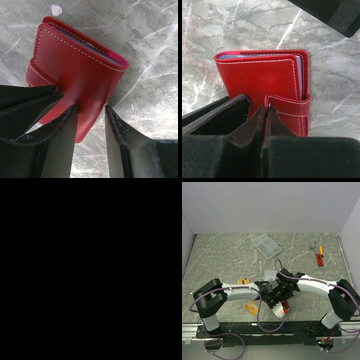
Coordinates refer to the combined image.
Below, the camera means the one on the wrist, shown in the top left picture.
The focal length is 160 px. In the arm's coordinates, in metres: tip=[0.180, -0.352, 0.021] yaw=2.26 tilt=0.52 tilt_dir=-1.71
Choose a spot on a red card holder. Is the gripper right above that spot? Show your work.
Red card holder: at (78, 63)
Going straight down, the gripper lands at: (91, 108)
Error right in the image ~ -0.007 m
Error up in the image ~ 0.046 m
Image right, in the arm's axes = (cos(yaw), sin(yaw)) = (cos(2.26), sin(2.26)) = (-0.636, 0.772)
Image up, in the arm's axes = (-sin(yaw), cos(yaw)) = (-0.772, -0.636)
Move = error right * image right + error up * image up = -0.007 * (-0.636, 0.772) + 0.046 * (-0.772, -0.636) = (-0.031, -0.035) m
Target = tip + move = (0.180, -0.352) + (-0.031, -0.035) = (0.149, -0.387) m
Length of the move = sqrt((-0.031)**2 + (-0.035)**2) = 0.047 m
Lined up (within 0.02 m)? 0.047 >= 0.02, so no
